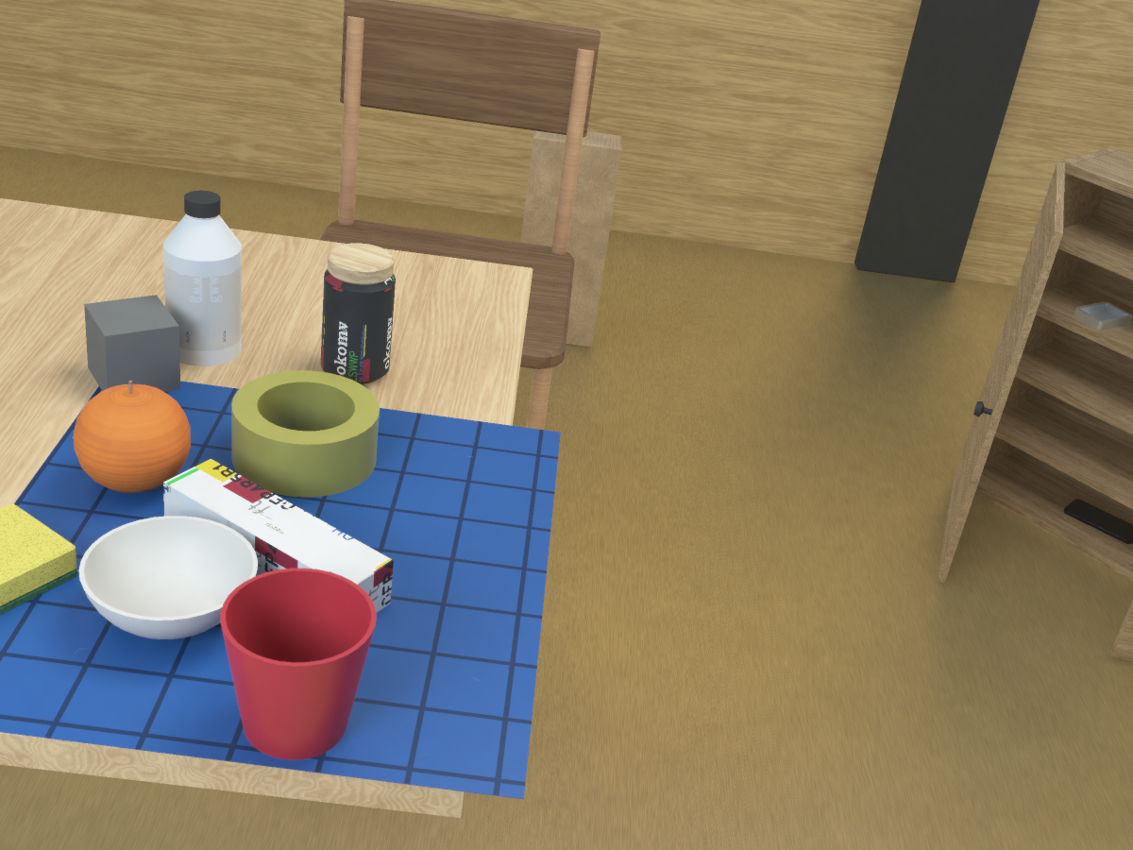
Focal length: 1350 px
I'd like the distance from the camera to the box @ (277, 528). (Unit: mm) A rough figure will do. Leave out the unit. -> 936
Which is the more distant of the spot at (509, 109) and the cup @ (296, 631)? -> spot at (509, 109)
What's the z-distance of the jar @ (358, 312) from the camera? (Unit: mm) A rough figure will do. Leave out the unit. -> 1155
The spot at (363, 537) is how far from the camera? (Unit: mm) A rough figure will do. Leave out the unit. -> 1004
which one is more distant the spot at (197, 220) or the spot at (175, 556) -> spot at (197, 220)
